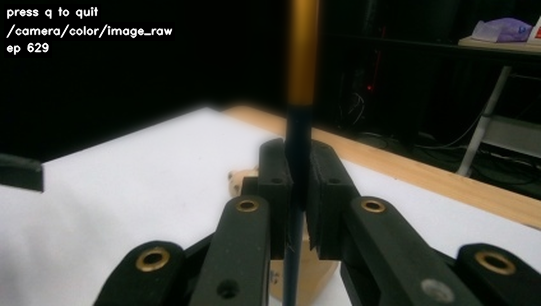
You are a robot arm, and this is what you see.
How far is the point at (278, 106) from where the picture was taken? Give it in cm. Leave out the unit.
147.7
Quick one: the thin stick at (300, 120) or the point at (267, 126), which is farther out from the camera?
point at (267, 126)
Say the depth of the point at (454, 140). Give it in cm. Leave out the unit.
161.8
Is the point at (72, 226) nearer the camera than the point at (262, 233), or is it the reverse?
point at (262, 233)
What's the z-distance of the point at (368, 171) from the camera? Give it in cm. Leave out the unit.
37.4
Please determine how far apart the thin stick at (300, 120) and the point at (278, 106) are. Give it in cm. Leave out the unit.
141.0
